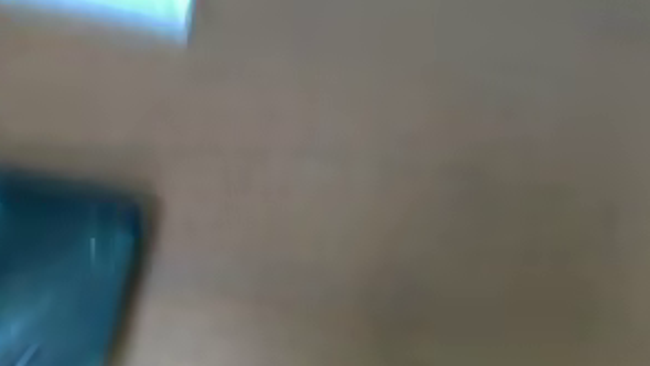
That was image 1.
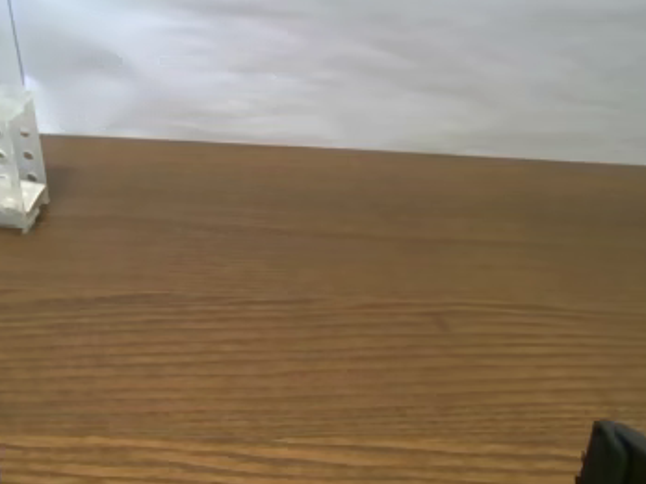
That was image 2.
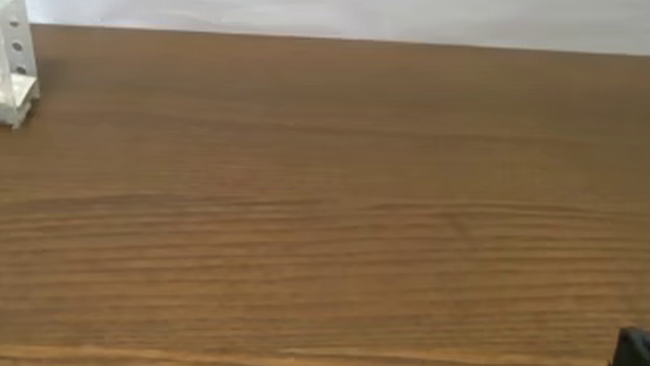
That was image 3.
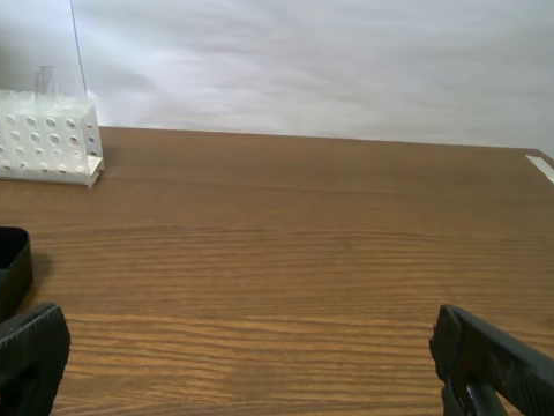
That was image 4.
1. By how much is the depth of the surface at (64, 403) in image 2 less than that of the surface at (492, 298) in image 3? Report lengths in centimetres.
4.9
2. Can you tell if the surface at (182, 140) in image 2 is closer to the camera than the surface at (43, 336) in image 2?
no
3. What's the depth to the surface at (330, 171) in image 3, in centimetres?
44.4
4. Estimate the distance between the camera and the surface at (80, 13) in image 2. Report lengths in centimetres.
54.4
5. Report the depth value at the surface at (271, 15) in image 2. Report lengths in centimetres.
56.0
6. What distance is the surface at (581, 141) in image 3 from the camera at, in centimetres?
51.1
